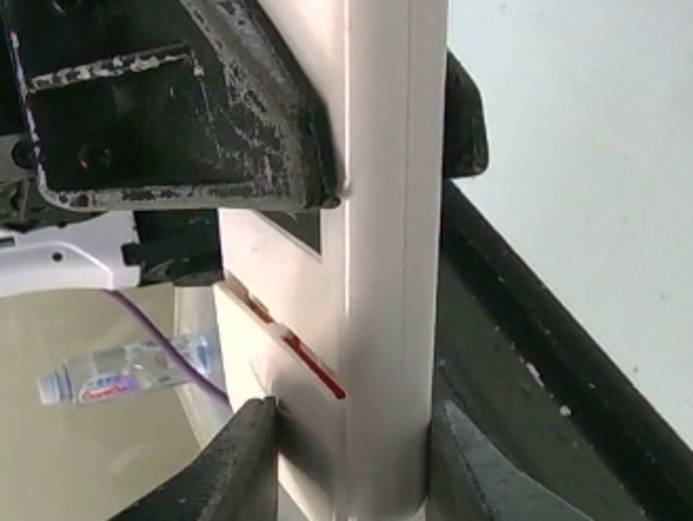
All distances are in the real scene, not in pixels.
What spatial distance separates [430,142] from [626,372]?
0.274 metres

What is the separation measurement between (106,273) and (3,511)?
975 mm

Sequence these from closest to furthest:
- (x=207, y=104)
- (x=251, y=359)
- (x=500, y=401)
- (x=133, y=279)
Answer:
(x=207, y=104) < (x=251, y=359) < (x=500, y=401) < (x=133, y=279)

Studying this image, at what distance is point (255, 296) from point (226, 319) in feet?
0.063

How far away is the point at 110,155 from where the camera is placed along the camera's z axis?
162mm

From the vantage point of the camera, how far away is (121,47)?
0.507 feet

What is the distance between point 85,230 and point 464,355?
22.0 centimetres

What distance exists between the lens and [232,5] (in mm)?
115

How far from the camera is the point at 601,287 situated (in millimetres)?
357

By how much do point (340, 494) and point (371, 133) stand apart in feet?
0.186

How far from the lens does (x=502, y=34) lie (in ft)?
1.286

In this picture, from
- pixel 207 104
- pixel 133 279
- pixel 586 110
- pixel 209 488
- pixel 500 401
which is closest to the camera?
pixel 209 488

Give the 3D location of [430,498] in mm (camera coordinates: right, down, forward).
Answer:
(13, 37, 126)

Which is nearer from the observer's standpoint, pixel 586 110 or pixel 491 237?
pixel 586 110

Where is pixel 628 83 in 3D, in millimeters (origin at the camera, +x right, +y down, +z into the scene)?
(111, -69, 327)

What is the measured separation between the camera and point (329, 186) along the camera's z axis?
4.24 inches

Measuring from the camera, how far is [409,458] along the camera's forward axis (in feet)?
0.414

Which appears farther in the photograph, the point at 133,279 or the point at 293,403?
the point at 133,279

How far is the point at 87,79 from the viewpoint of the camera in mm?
157

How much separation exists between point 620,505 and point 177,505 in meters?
0.314

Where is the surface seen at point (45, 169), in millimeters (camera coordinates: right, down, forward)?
(-58, -17, 161)

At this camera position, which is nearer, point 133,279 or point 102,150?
point 102,150

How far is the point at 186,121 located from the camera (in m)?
0.133
